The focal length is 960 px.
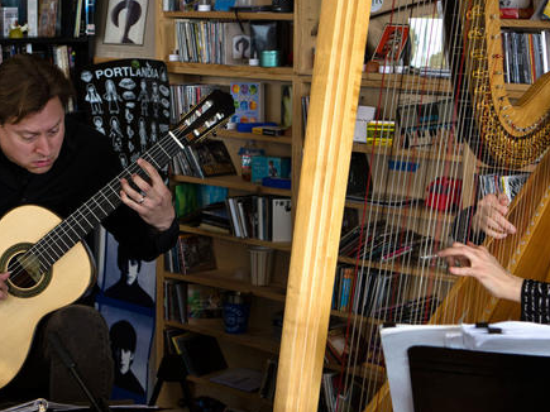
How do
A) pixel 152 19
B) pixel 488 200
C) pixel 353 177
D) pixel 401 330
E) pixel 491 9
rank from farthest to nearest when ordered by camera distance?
pixel 152 19 > pixel 353 177 > pixel 488 200 > pixel 491 9 > pixel 401 330

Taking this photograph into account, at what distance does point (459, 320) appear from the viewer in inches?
79.7

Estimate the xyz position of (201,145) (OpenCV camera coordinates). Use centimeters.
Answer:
(-29, -24, 383)

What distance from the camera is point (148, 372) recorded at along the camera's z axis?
3999 millimetres

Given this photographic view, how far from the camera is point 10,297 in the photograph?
265 cm

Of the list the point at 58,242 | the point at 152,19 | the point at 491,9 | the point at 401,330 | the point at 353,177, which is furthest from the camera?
the point at 152,19

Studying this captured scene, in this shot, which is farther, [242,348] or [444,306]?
[242,348]

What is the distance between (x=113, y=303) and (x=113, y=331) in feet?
0.39

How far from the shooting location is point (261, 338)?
148 inches

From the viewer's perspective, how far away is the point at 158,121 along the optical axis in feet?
11.8

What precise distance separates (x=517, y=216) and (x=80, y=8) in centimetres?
240

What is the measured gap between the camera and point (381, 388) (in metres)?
1.73

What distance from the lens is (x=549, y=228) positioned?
7.63ft

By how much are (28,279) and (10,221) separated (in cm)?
17

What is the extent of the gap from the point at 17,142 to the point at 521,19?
1.63 metres

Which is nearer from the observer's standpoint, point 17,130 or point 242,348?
point 17,130

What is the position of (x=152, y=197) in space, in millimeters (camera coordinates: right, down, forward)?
(-327, -22, 2576)

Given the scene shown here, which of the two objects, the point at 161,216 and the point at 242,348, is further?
the point at 242,348

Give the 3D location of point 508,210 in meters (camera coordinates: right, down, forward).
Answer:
(0.55, 0.01, 2.23)

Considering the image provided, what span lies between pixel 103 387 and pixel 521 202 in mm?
1260

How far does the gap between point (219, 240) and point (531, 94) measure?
2.03 meters

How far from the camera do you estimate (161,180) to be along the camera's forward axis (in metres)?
2.58

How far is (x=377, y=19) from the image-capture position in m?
3.47
